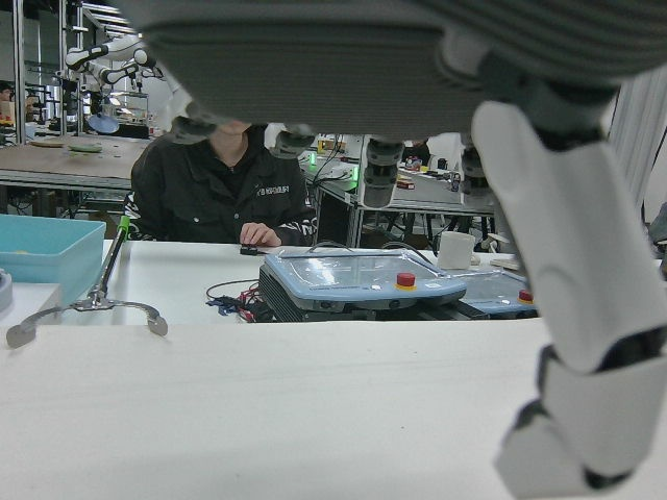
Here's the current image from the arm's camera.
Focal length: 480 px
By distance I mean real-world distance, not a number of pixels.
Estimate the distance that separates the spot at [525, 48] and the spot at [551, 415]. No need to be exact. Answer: 75 mm
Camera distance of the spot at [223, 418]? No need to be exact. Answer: 407 mm
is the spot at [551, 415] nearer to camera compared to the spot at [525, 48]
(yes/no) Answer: No
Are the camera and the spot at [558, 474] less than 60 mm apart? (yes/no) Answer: No
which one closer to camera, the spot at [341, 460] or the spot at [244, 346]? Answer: The spot at [341, 460]
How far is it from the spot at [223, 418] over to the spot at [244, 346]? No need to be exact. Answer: 134 mm
